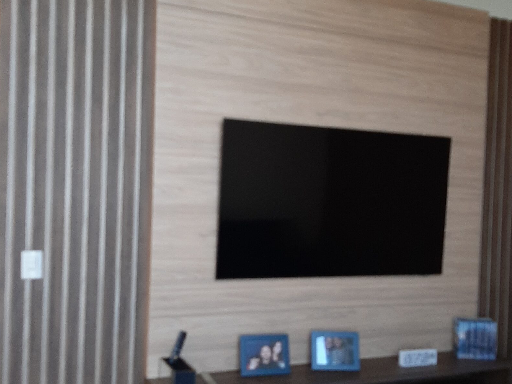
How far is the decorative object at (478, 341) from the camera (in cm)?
335.8
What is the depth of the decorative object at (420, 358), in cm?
314.3
